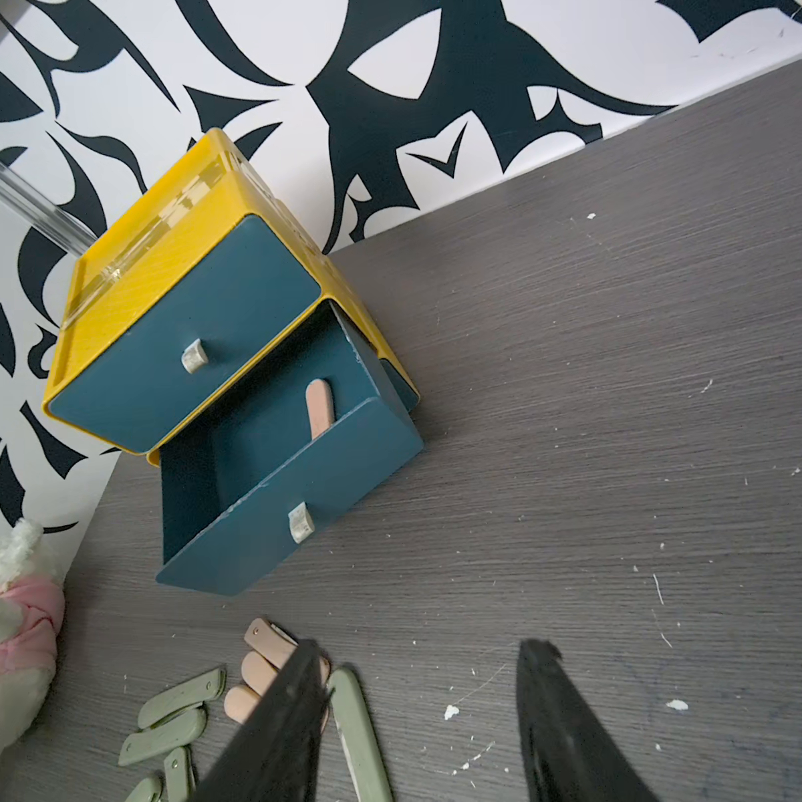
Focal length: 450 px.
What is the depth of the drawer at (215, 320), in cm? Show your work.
True span ≈ 18.0 cm
Edges: (95, 434), (288, 251)
Span in the image = sqrt((288 - 95)^2 + (434 - 251)^2) = 266 px
Depth = focal length * true span / span in the image = 450 * 18.0 / 266 = 30.5 cm
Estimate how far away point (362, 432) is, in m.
0.280
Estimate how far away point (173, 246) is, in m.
0.306
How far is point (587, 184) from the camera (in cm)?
47.5
